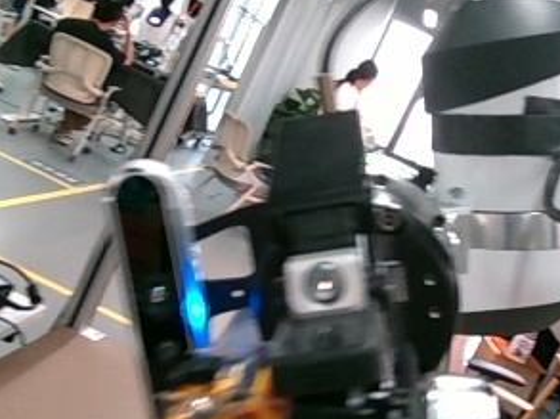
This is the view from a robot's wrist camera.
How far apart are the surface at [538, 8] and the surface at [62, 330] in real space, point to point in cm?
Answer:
112.7 cm.
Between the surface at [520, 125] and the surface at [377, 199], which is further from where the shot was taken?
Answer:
The surface at [520, 125].
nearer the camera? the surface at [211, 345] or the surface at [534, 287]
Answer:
The surface at [211, 345].
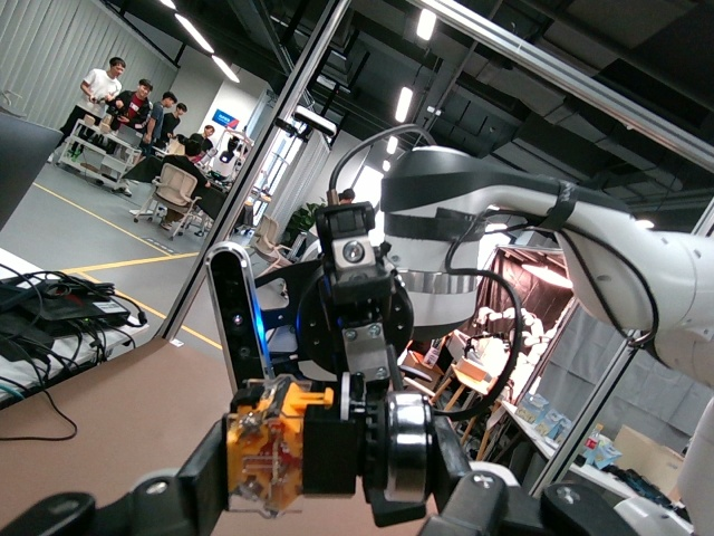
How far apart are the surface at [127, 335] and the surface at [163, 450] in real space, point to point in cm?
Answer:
44.3 cm.
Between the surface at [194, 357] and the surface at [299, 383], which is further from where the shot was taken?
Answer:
The surface at [194, 357].
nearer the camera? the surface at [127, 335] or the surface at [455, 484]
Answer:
The surface at [455, 484].
